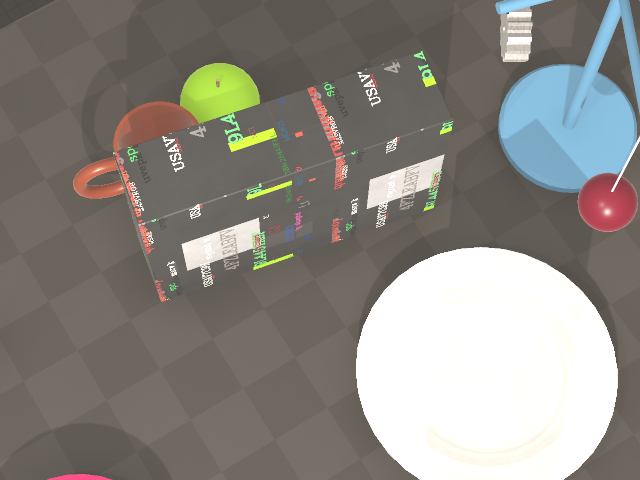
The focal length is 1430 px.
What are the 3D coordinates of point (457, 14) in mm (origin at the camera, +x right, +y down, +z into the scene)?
(113, -186, 1177)

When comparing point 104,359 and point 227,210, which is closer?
point 227,210

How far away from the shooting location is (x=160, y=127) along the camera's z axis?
1095 mm

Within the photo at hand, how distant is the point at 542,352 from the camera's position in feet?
3.51

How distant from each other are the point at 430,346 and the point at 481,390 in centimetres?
5.0

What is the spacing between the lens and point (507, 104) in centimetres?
113.2

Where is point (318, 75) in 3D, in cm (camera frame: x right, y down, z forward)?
(-0.1, -13.3, 115.5)

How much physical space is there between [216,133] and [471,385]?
0.901 feet

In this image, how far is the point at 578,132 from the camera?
3.689 ft

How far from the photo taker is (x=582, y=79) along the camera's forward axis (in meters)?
1.05

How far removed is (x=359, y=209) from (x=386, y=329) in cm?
9.2

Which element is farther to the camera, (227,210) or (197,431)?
(197,431)

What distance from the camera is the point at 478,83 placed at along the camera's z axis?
115.5 cm

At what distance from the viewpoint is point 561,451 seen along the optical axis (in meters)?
1.03

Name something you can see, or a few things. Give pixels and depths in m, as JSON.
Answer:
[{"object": "box", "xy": [287, 174], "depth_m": 0.951}, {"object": "plate", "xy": [486, 369], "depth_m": 1.065}]

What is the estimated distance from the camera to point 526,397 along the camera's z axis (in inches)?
41.64

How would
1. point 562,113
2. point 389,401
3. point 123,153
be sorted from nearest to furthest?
1. point 123,153
2. point 389,401
3. point 562,113

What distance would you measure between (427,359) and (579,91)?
0.23 meters
